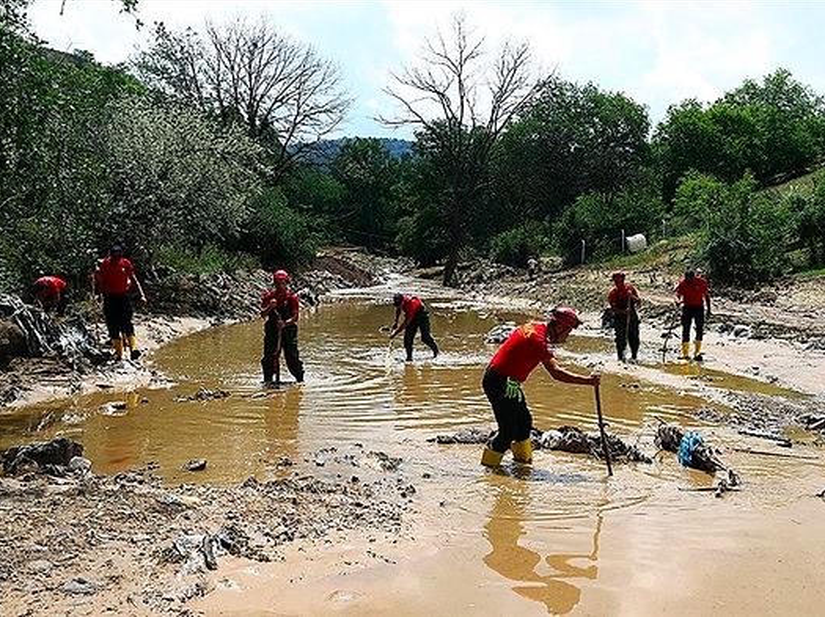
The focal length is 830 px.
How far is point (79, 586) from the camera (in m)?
4.77
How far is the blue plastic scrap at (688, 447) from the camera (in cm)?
849.2
